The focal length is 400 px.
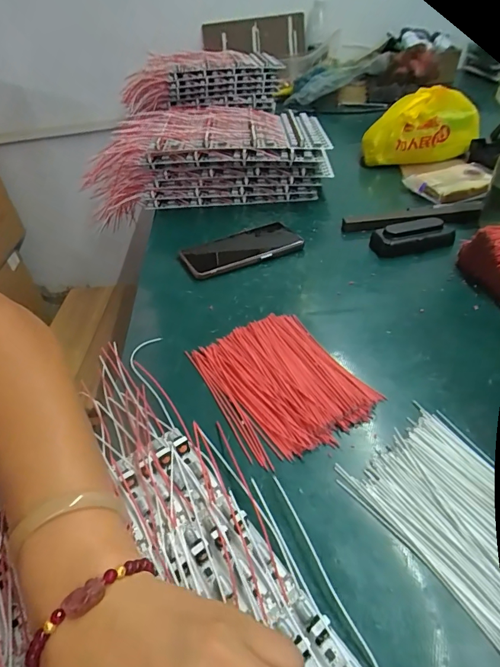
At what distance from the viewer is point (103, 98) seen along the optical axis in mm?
1125

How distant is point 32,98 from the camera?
3.927ft

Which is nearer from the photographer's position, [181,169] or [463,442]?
[463,442]

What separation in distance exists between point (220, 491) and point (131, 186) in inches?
23.23

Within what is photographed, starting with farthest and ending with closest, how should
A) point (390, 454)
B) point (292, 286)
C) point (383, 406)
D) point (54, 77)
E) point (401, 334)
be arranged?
point (54, 77) → point (292, 286) → point (401, 334) → point (383, 406) → point (390, 454)

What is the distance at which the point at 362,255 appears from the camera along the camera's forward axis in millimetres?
540

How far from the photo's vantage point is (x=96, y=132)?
4.031 ft

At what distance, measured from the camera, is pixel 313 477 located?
11.94 inches

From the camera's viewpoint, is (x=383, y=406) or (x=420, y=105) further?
(x=420, y=105)

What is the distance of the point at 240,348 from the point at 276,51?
1.295 m

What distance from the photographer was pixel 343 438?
328mm

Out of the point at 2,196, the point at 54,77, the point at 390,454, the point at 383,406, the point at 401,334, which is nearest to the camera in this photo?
the point at 390,454

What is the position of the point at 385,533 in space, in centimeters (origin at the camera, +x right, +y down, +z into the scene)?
(9.1, 13.4, 26.9)

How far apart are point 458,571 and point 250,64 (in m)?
1.155

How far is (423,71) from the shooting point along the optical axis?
93.3cm

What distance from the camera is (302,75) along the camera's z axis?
108.0 centimetres

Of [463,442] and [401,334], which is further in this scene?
[401,334]

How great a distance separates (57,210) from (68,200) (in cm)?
7.8

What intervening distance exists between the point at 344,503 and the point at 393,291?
0.916ft

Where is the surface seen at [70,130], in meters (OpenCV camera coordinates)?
(-0.557, -0.633, 1.247)

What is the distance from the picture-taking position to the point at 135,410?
352 millimetres

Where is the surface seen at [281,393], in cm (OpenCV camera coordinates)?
(2.8, 5.2, 34.9)
